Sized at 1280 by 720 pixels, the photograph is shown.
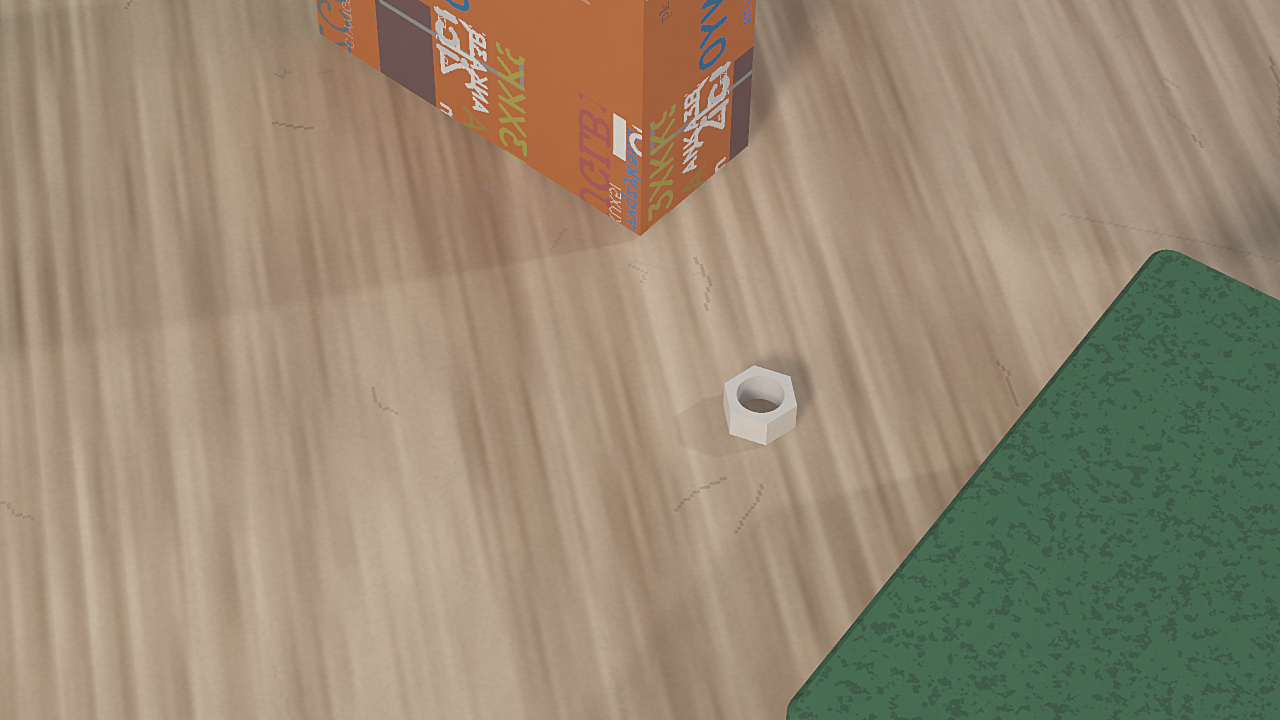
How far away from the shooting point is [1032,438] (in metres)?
0.359

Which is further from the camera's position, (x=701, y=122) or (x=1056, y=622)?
(x=701, y=122)

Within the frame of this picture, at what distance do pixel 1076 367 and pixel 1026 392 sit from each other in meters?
0.048

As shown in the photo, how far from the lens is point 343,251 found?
0.432 meters

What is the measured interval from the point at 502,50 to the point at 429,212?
2.8 centimetres

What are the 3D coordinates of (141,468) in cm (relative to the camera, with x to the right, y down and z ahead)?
(-7.1, 1.5, 40.4)

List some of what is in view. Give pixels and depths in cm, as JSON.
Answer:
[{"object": "nut", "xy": [765, 389], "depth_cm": 41.2}]

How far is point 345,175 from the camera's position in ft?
1.451

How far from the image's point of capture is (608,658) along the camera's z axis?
383mm

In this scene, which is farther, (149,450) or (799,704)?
(149,450)

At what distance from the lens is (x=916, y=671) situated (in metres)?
0.336

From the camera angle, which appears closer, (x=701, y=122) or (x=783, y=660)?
(x=783, y=660)

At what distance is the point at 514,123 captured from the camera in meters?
0.438

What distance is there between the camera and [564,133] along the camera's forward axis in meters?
0.431

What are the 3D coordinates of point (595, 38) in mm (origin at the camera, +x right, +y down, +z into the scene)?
(-6, -46, 410)

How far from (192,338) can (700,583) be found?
87 mm

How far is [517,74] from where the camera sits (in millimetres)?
430
